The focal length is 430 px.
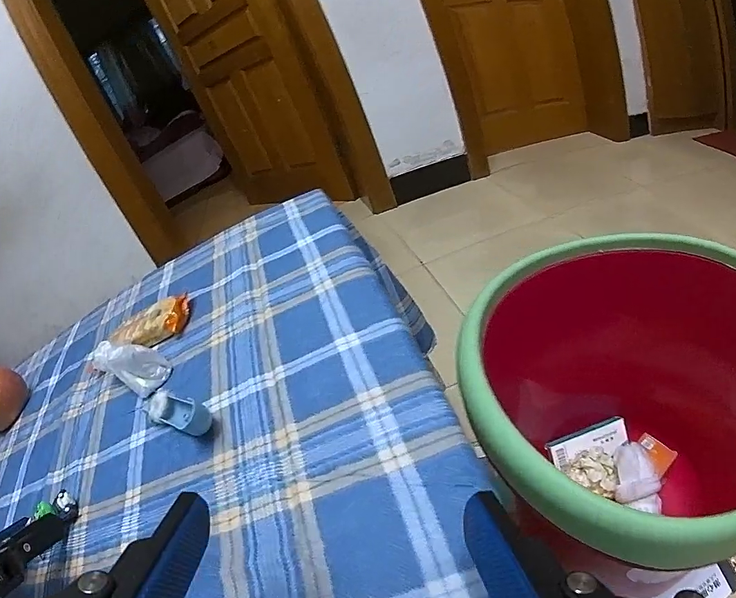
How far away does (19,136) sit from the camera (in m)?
1.108

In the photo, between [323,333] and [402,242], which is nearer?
[323,333]

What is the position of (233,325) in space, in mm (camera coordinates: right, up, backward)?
(-98, -18, -300)

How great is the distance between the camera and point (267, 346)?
0.267 meters

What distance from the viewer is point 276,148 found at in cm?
196.8

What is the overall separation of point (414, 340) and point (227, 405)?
11.5 cm

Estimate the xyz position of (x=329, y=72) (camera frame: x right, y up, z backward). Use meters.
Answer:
(-0.119, 0.827, -1.378)

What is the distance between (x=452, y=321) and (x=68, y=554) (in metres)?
0.993

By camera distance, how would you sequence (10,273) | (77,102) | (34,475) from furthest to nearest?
(10,273) > (77,102) > (34,475)

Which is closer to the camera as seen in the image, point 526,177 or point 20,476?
point 20,476

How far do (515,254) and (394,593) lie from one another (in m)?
1.223

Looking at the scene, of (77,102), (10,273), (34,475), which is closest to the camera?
(34,475)

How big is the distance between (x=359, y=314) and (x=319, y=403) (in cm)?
6.8

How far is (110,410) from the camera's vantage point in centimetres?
27.3

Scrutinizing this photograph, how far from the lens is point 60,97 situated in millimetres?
1108

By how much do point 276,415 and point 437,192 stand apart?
1634mm

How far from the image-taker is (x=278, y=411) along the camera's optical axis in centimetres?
21.8

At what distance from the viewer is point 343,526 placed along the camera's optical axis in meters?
0.155

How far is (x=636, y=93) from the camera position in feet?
5.517

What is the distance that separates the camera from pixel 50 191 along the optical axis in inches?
49.66

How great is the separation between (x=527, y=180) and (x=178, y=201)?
8.937 ft

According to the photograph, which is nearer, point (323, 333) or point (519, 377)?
point (323, 333)

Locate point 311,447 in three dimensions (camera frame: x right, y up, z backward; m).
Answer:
(-0.027, -0.071, -0.193)
